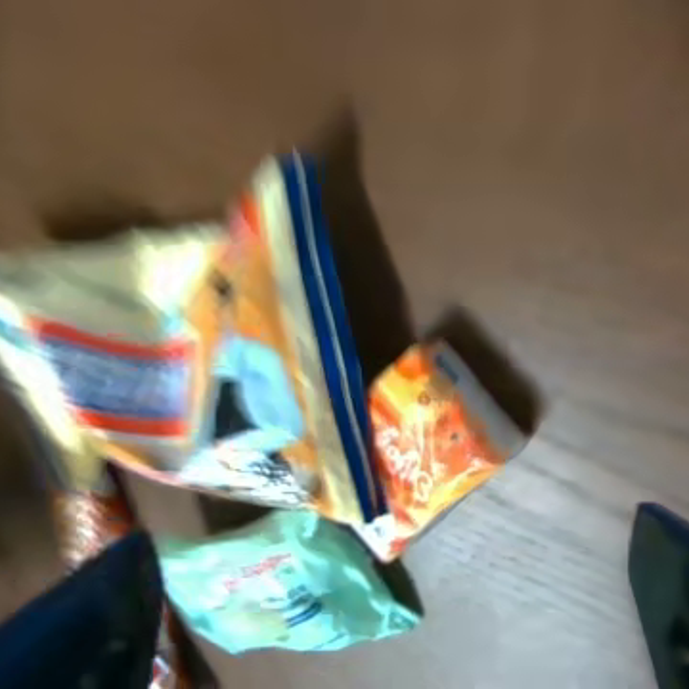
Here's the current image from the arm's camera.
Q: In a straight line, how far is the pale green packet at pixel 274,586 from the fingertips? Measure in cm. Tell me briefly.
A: I'd put it at 18 cm.
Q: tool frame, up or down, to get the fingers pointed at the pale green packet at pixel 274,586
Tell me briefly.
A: It's down.
